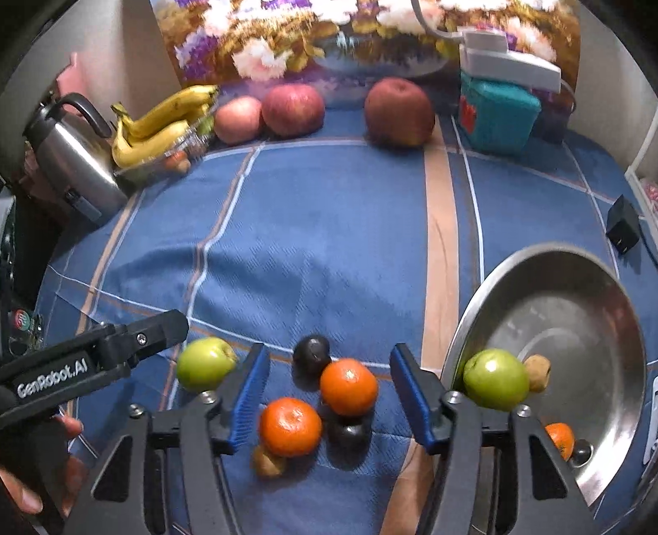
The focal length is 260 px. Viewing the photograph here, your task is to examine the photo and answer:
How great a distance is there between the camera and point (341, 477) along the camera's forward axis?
4.93 inches

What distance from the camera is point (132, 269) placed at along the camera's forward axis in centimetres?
24.1

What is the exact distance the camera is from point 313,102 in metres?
0.251

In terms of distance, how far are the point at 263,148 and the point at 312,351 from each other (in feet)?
0.828

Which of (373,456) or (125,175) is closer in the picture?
(373,456)

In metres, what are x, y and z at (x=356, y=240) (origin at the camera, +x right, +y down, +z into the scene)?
(0.022, -0.022, 0.198)

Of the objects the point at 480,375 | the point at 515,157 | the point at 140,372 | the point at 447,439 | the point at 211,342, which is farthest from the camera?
the point at 515,157

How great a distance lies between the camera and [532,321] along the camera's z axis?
0.146 m

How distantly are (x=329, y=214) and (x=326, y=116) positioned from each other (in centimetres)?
18.4

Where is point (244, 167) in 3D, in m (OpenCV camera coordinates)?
(-0.100, -0.120, 0.274)

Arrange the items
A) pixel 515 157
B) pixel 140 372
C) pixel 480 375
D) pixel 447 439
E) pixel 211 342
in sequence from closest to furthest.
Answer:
pixel 447 439 → pixel 480 375 → pixel 211 342 → pixel 140 372 → pixel 515 157

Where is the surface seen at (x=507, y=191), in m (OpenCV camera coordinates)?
(0.175, -0.078, 0.198)

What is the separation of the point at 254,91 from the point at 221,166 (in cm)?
13.3

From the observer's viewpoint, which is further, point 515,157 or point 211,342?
point 515,157

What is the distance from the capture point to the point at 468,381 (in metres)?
0.120

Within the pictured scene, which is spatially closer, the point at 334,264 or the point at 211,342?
the point at 211,342

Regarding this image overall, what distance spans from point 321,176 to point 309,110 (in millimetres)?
95

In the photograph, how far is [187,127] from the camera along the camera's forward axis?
0.267m

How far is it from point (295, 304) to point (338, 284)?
3.5 centimetres

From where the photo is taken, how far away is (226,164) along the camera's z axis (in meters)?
0.288

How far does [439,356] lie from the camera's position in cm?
14.9

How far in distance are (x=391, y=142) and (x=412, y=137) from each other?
0.078 ft

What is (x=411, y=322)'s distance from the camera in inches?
6.42
